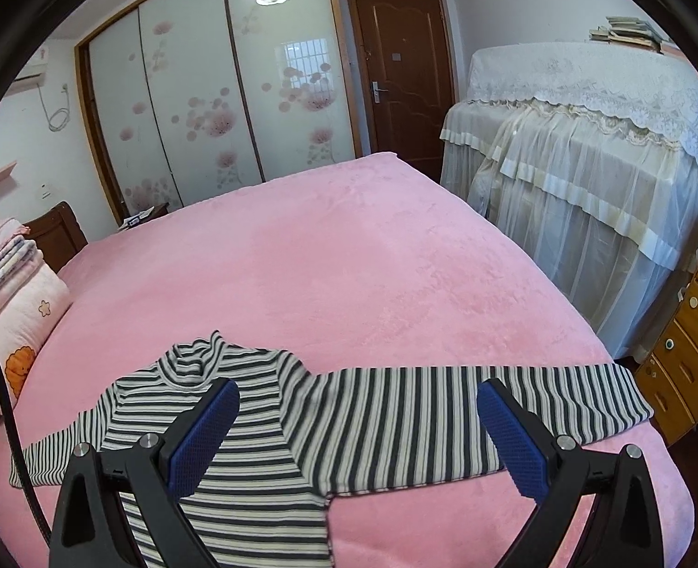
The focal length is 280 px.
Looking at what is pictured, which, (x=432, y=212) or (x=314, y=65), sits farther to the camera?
(x=314, y=65)

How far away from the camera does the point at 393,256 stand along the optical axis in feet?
1.858

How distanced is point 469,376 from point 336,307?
24.4cm

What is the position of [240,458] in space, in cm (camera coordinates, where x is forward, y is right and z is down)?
(27.5, -13.3, 20.7)

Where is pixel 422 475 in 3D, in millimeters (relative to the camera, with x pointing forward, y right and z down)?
(230, 73, 191)

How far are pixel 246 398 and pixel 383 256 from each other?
37.2 cm

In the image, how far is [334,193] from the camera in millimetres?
965

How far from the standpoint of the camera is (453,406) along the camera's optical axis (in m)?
0.290

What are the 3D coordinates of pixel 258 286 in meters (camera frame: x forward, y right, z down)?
(0.567, -0.187, 0.004)

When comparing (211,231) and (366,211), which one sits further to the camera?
(211,231)

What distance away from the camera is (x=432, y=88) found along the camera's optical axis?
2.179 meters

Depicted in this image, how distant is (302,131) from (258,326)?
1.763 m

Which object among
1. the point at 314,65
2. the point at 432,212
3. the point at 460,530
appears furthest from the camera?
the point at 314,65

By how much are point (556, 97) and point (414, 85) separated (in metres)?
1.837

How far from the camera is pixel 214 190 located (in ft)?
6.349

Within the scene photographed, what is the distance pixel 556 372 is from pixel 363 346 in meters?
0.275

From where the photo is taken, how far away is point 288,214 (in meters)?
0.881

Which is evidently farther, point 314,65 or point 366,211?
point 314,65

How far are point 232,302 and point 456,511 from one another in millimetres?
519

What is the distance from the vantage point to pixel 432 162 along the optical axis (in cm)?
263.5

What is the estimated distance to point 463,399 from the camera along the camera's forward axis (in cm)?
29.4

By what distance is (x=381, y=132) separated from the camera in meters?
2.417

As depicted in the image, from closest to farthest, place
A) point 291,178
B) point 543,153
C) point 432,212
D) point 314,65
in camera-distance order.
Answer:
point 432,212 → point 543,153 → point 291,178 → point 314,65
